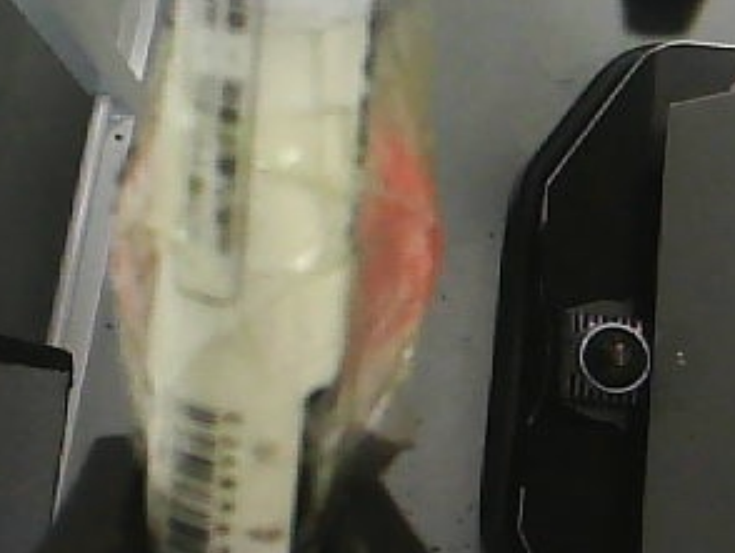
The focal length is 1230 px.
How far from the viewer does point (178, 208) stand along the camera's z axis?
0.297ft

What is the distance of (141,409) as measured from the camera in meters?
0.100

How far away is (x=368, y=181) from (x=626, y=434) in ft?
2.780

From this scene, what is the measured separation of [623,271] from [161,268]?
85.3 cm

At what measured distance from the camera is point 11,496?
541 millimetres

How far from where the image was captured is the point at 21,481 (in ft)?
1.810

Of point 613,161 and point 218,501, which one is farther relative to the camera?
point 613,161

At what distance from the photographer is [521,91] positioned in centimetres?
111.2

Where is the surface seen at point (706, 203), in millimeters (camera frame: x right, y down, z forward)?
(216, -48, 826)

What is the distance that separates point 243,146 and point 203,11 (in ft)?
0.033

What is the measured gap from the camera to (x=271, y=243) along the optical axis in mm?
90

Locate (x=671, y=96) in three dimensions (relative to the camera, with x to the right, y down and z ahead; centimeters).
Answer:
(22.9, -13.8, 96.2)

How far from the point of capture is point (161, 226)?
9.2 centimetres

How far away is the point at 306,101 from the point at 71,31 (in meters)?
0.493

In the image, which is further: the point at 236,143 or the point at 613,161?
the point at 613,161

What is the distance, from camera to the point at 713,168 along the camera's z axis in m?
0.818

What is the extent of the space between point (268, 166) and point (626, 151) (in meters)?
0.889

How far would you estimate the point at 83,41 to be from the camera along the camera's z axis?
1.868 ft

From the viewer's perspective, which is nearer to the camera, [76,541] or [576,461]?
[76,541]

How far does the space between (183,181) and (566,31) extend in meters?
1.068

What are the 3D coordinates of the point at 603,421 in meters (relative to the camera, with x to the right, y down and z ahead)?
(0.163, 0.100, 0.901)
